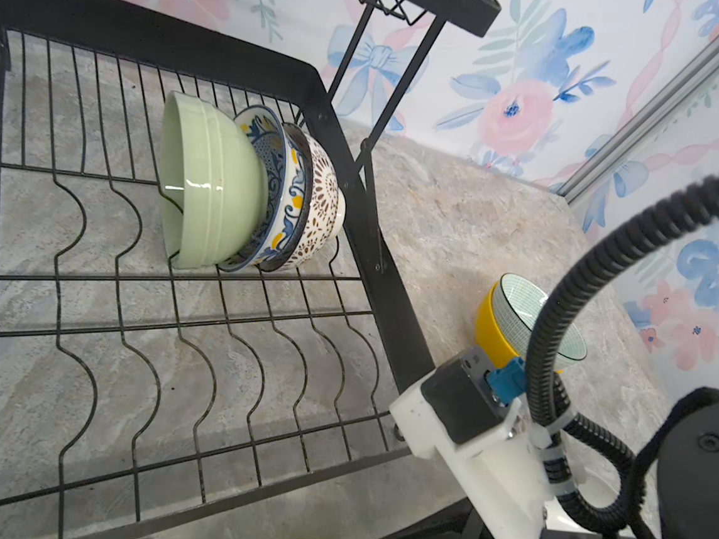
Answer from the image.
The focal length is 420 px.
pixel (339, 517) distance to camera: 0.290 m
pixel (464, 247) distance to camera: 0.557 m
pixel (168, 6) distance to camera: 0.469 m
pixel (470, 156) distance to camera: 0.729 m
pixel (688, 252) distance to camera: 0.667 m
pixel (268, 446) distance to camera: 0.295 m
